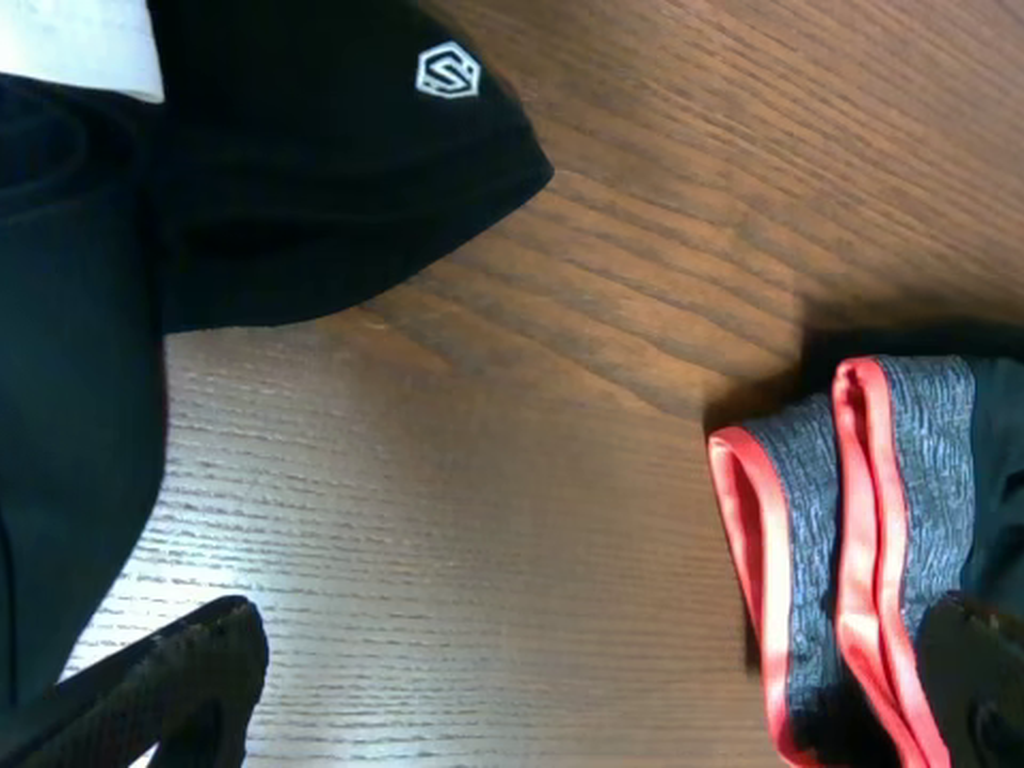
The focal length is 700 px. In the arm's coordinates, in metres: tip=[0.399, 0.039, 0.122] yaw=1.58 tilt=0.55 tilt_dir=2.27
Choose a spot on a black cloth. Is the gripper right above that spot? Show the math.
Black cloth: pixel (235, 205)
Going straight down, the gripper lands at: (408, 448)
Gap right in the image ≈ -0.044 m
Gap up in the image ≈ 0.067 m
Image right, in the arm's axes = (cos(yaw), sin(yaw)) = (cos(1.58), sin(1.58)) = (-0.009, 1.000)
Image up, in the arm's axes = (-sin(yaw), cos(yaw)) = (-1.000, -0.009)
Move = gap right × image right + gap up × image up = -0.044 × (-0.009, 1.000) + 0.067 × (-1.000, -0.009) = (-0.067, -0.045) m
Target = tip + move = (0.399, 0.039) + (-0.067, -0.045) = (0.332, -0.006) m
Length of the move = √((-0.067)² + (-0.045)²) = 0.081 m
Lined up (within 0.02 m)? 0.081 ≥ 0.02, so no
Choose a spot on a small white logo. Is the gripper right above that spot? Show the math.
Small white logo: pixel (449, 67)
Going straight down, the gripper lands at: (408, 448)
Gap right in the image ≈ 0.010 m
Gap up in the image ≈ 0.110 m
Image right, in the arm's axes = (cos(yaw), sin(yaw)) = (cos(1.58), sin(1.58)) = (-0.009, 1.000)
Image up, in the arm's axes = (-sin(yaw), cos(yaw)) = (-1.000, -0.009)
Move = gap right × image right + gap up × image up = 0.010 × (-0.009, 1.000) + 0.110 × (-1.000, -0.009) = (-0.110, 0.009) m
Target = tip + move = (0.399, 0.039) + (-0.110, 0.009) = (0.289, 0.048) m
Length of the move = √((-0.110)² + 0.009²) = 0.110 m
Lined up (within 0.02 m)? 0.110 ≥ 0.02, so no
